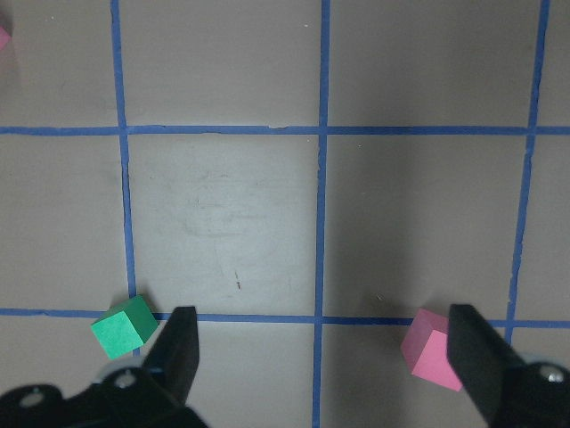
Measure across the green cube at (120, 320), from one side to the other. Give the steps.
Physical size ~ 5.7 cm
Opposite edges: (113, 306), (135, 347)
Size in the image = sqrt((135 - 113)**2 + (347 - 306)**2) = 47 px
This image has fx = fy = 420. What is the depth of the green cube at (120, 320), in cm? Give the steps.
Depth = focal length * physical size / size in the image = 420 * 5.7 / 47 = 50.9 cm
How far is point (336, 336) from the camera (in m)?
0.537
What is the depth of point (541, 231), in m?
0.502
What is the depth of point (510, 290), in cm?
51.7
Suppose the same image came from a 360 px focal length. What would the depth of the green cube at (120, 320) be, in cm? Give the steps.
Depth = focal length * physical size / size in the image = 360 * 5.7 / 47 = 43.7 cm
